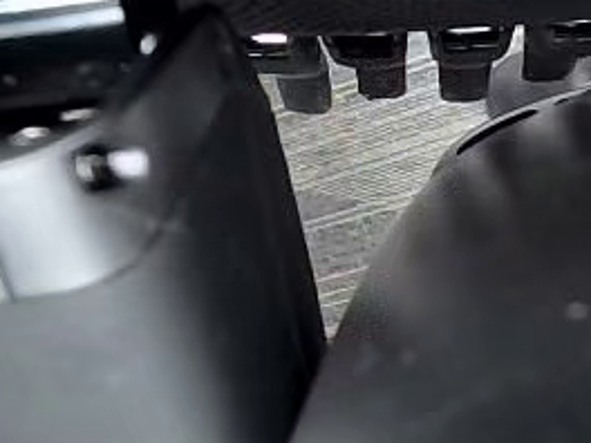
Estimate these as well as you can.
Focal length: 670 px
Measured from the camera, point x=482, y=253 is 3.4 inches away.
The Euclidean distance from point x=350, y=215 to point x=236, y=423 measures 26.5 inches.
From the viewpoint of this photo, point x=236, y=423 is 2.5 inches away.
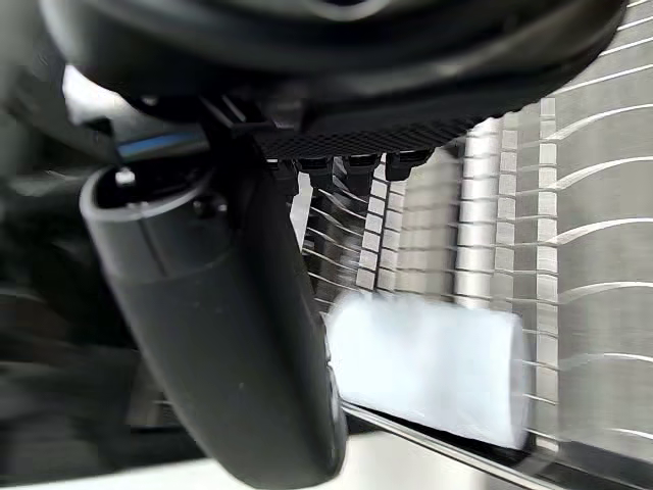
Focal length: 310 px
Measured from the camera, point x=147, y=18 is 1.6 inches away.
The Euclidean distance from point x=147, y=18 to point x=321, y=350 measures 3.0 inches.
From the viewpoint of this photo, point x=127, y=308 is 2.1 inches away.
